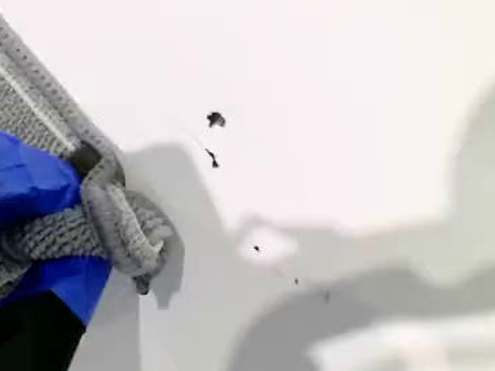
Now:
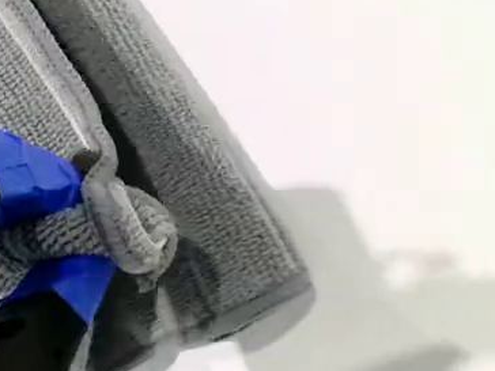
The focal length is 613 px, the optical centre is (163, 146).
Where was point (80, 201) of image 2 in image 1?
moved
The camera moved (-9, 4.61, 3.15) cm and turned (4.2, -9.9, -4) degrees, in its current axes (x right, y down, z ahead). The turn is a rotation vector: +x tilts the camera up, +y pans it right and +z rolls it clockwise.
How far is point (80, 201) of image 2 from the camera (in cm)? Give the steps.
Same point in image 1: it moved, so can't triangulate
Depth ≈ 12.9 cm
